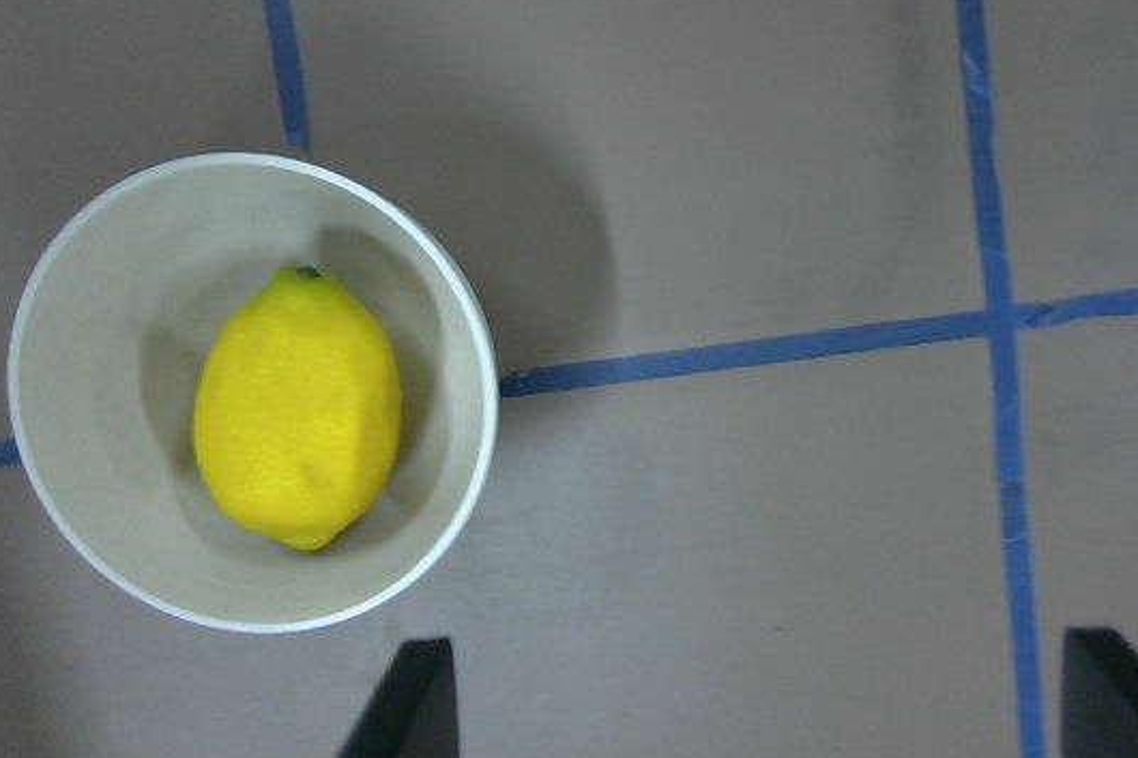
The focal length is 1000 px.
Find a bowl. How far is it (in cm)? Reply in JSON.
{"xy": [132, 290], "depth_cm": 33.4}
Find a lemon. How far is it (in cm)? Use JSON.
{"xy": [299, 391], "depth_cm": 31.8}
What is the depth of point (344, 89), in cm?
35.7
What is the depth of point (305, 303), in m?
0.325
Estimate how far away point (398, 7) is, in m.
0.352
